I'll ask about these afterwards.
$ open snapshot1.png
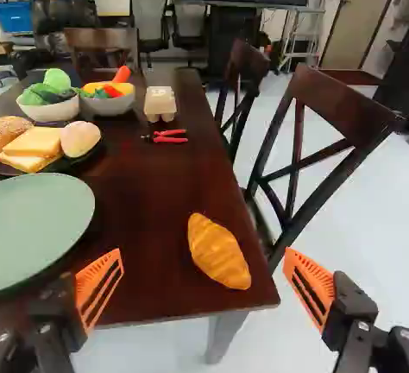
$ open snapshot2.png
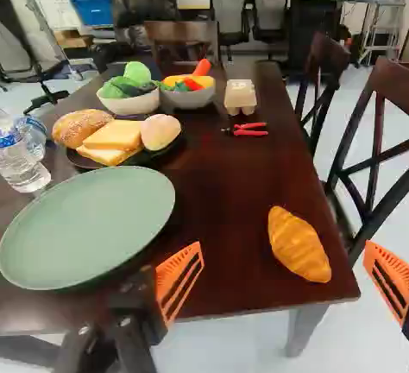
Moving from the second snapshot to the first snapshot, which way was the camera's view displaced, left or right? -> Right
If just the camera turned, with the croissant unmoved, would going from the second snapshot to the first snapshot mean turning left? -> No
